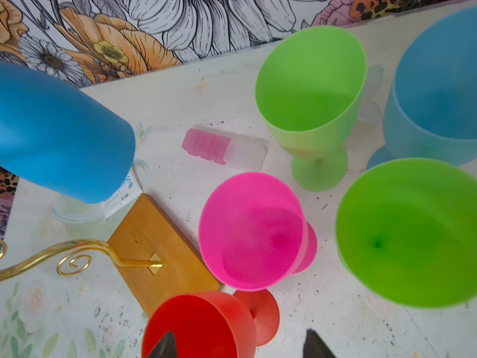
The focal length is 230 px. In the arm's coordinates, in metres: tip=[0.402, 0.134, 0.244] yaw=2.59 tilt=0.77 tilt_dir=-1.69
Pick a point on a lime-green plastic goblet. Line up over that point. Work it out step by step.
Lime-green plastic goblet: pixel (311, 77)
Going straight down, the gripper lands at: (308, 289)
Gap right in the image ~ 0.030 m
Gap up in the image ~ 0.188 m
Image right, in the arm's axes = (cos(yaw), sin(yaw)) = (cos(2.59), sin(2.59)) = (-0.852, 0.524)
Image up, in the arm's axes = (-sin(yaw), cos(yaw)) = (-0.524, -0.852)
Move = gap right * image right + gap up * image up = 0.030 * (-0.852, 0.524) + 0.188 * (-0.524, -0.852) = (-0.124, -0.144) m
Goal = tip + move = (0.402, 0.134) + (-0.124, -0.144) = (0.278, -0.010) m
Distance to move = sqrt((-0.124)**2 + (-0.144)**2) = 0.190 m
Lined up before the move (within 0.02 m)? 0.190 >= 0.02, so no
